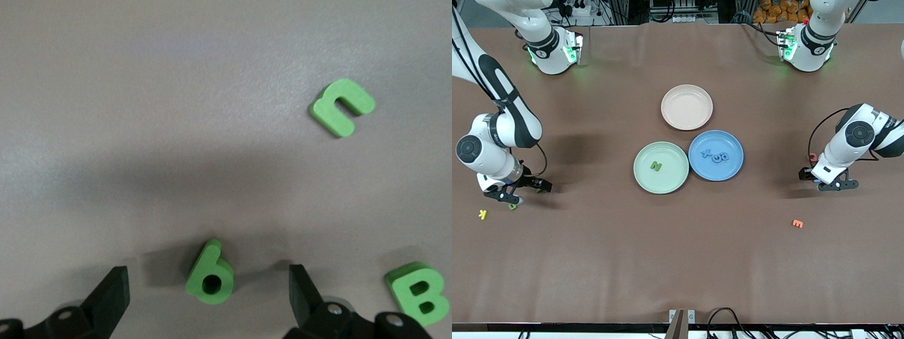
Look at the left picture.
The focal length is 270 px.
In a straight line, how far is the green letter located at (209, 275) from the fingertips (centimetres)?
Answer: 0.8 cm
